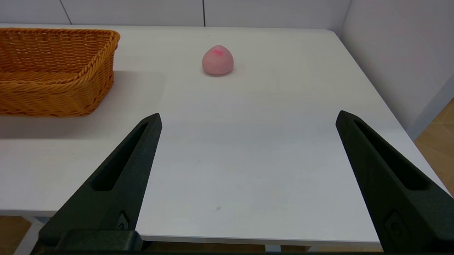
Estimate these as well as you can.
the peach at [218, 60] est. width - 6cm
